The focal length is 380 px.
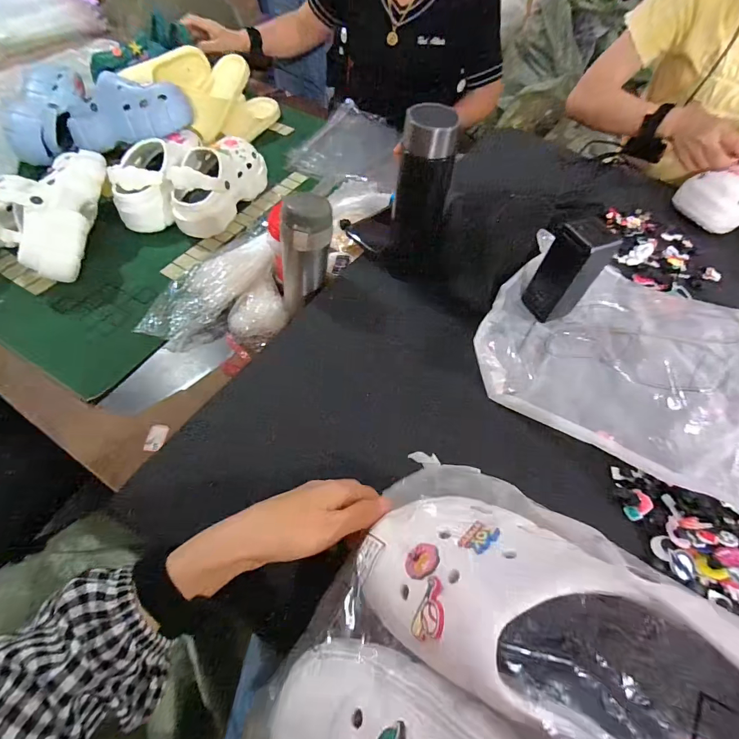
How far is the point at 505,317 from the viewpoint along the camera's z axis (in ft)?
1.683

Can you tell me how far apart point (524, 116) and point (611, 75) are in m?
0.421

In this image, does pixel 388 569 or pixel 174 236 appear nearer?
pixel 388 569

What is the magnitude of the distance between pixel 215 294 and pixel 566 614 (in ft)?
1.954

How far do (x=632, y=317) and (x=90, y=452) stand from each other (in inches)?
29.71

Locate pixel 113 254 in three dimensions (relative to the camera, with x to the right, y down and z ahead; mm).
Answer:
(-459, -206, 682)

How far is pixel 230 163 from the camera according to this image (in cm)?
72.1

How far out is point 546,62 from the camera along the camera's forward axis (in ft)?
5.243

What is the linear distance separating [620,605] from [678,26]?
97.6 cm

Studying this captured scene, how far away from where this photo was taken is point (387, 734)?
0.199 metres

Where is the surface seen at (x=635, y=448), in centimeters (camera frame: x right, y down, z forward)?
(28.1, 8.4, 40.2)

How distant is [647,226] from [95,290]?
944 millimetres

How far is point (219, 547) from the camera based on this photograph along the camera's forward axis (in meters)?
0.256

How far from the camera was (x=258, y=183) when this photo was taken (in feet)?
2.580

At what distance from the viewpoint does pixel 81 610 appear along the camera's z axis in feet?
0.758

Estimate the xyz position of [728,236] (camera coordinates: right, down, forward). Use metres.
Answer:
(0.610, -0.225, 0.646)

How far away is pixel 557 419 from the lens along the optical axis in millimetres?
425

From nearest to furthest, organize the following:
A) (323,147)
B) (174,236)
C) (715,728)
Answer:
(715,728) → (174,236) → (323,147)

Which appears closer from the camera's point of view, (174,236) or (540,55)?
(174,236)

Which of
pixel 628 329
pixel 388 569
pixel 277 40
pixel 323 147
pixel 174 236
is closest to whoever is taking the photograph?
pixel 388 569

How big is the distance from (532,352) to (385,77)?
926 mm

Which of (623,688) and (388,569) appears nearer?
(623,688)

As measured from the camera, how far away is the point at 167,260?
2.329ft
